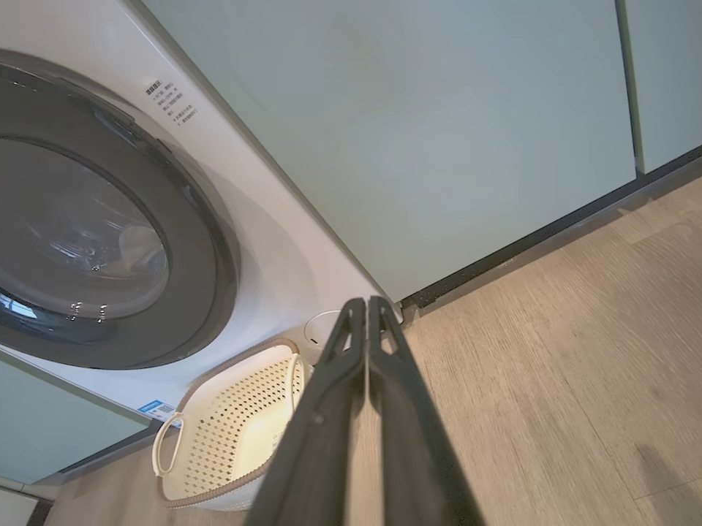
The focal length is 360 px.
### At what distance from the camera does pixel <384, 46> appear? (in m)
~0.358 metres

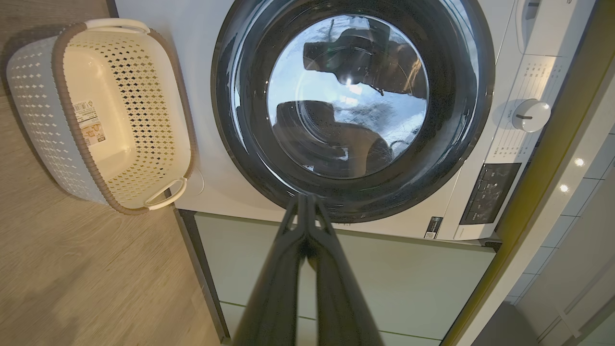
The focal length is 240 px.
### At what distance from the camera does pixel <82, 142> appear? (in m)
~0.302 metres

